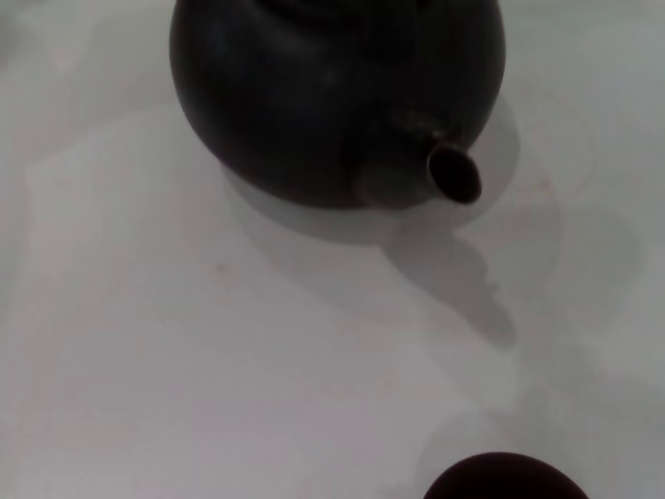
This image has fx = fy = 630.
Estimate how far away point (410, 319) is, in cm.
25.0
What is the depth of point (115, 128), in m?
0.300
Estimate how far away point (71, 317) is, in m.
0.246
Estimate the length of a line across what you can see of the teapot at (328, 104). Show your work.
Physical size ≈ 12.1 cm
Opposite edges: (181, 104), (494, 104)
Size in the image = 494 − 181 = 313 px
